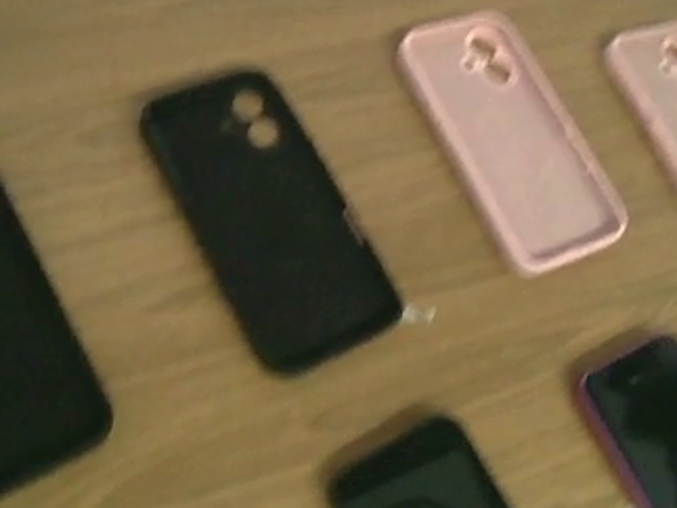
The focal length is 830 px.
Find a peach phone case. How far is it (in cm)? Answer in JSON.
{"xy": [548, 202], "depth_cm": 44.3}
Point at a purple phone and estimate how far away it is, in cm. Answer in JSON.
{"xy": [654, 418], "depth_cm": 39.7}
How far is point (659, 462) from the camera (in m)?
0.389
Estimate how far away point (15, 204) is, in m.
0.372
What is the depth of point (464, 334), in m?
0.401
